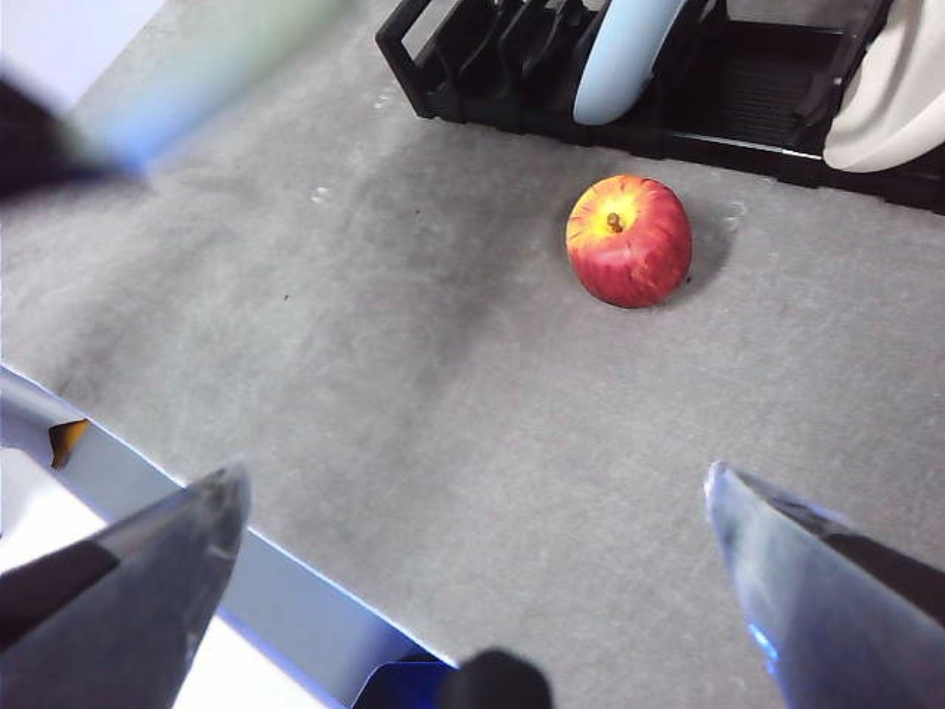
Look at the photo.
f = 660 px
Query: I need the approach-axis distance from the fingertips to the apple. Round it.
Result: 9 inches
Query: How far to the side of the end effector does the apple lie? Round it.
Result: right 3 inches
